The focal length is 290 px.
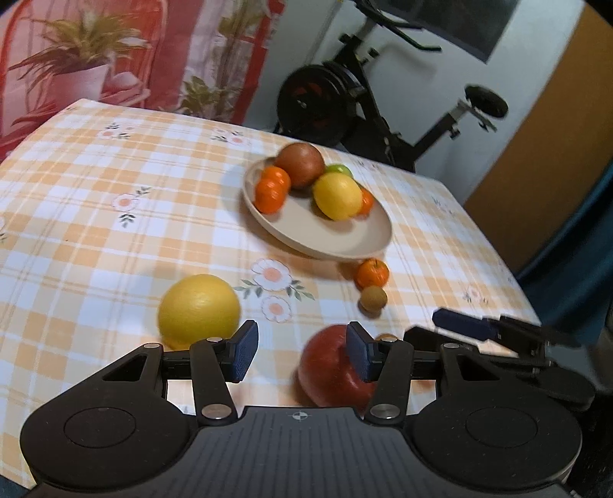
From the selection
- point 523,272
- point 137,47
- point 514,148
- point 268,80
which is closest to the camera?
point 137,47

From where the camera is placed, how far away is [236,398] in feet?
0.599

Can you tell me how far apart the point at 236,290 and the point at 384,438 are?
0.209m

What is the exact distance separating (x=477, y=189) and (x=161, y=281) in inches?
36.79

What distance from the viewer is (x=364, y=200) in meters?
0.375

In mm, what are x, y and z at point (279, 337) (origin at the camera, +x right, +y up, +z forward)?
(-17, -64, 229)

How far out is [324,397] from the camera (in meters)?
0.156

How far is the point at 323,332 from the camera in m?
0.179

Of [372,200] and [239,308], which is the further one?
[372,200]

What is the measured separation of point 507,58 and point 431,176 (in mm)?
813

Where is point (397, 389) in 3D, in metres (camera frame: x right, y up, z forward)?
(0.026, -0.035, 0.069)

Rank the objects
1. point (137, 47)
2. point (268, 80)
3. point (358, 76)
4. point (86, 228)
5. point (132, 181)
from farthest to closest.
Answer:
1. point (268, 80)
2. point (358, 76)
3. point (137, 47)
4. point (132, 181)
5. point (86, 228)

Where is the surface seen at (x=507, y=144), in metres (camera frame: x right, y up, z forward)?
(0.643, 0.355, 0.664)

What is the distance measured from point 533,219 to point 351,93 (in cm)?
94.1

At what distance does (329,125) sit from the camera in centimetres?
131.7

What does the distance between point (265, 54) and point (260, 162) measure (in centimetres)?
79.9

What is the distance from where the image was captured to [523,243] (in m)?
0.743

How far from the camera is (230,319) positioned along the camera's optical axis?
180mm

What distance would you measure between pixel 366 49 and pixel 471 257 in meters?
1.166

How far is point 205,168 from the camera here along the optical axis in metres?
0.349

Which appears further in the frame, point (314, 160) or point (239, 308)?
point (314, 160)

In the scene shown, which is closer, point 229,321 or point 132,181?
point 229,321

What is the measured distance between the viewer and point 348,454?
46 millimetres
